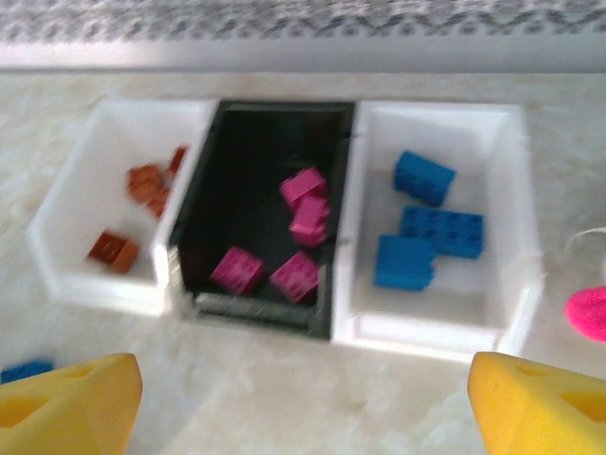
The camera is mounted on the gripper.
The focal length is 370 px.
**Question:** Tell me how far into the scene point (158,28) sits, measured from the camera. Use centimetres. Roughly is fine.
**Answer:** approx. 43 centimetres

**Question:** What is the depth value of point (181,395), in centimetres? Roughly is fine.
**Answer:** approx. 29 centimetres

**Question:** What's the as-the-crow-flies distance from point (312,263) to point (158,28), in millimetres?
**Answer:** approx. 339 millimetres

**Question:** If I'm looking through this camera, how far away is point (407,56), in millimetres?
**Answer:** approx. 407 millimetres

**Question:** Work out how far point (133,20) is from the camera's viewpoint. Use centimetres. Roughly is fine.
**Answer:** approx. 43 centimetres

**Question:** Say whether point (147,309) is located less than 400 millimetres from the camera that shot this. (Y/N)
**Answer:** Y

